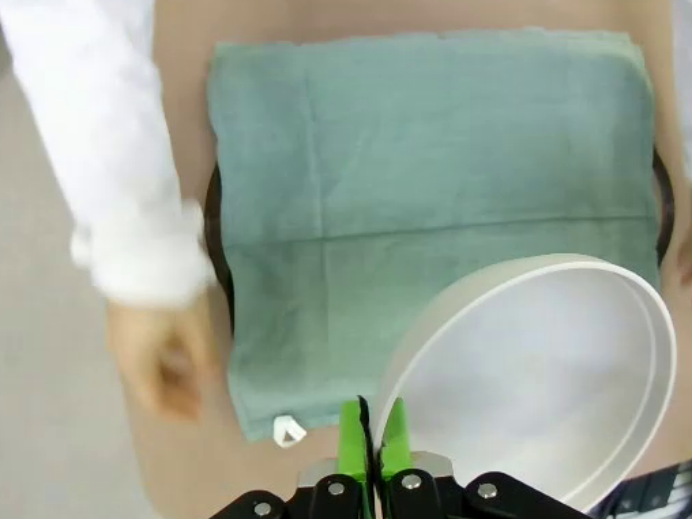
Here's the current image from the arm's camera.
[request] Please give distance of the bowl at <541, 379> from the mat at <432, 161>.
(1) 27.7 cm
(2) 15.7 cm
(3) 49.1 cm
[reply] (1)
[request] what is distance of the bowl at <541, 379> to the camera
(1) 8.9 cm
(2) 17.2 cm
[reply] (2)
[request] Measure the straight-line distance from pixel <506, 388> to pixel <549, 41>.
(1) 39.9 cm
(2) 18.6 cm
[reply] (1)
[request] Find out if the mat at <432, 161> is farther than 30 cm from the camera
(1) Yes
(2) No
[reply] (1)
